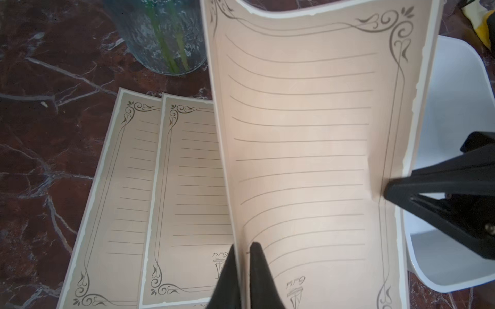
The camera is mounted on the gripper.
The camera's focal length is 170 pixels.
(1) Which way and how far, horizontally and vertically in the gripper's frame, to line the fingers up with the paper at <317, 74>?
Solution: Go 5.1 cm to the right and 7.9 cm up.
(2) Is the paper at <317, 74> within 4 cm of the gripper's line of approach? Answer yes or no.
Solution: No.
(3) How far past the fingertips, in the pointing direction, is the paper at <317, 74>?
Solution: 7.4 cm or so.
